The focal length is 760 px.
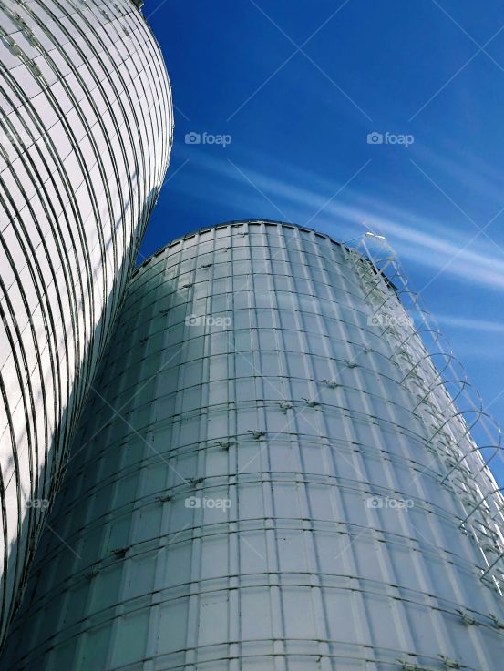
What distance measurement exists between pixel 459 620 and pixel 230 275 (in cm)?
1743

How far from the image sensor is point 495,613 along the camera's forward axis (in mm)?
17735

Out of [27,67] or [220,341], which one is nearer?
[27,67]

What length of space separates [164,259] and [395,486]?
19.2 m

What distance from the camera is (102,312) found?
24.1 metres

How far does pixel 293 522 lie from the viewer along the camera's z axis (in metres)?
18.7

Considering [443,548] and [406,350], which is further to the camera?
[406,350]

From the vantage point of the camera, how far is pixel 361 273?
1370 inches

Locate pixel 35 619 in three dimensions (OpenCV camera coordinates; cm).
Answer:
(-541, 703, 1912)

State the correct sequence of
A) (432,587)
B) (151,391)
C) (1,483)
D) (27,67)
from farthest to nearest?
1. (151,391)
2. (27,67)
3. (432,587)
4. (1,483)

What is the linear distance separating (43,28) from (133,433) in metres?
13.7

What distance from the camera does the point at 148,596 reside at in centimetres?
1742

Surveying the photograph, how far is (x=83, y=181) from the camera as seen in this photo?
886 inches

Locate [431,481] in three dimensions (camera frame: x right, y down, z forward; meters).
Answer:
(4.85, 3.92, 21.55)

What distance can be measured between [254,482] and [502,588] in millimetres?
6236

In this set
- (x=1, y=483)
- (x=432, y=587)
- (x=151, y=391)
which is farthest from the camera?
(x=151, y=391)

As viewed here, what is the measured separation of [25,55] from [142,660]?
16.6 meters

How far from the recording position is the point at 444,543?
19.3 m

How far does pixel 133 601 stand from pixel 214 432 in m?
5.94

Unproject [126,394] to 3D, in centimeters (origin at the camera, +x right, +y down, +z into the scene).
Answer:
(-437, 203, 2621)

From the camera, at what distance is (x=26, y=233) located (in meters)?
17.6

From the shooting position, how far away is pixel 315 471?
2045 cm

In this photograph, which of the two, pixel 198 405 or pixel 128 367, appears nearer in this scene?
pixel 198 405
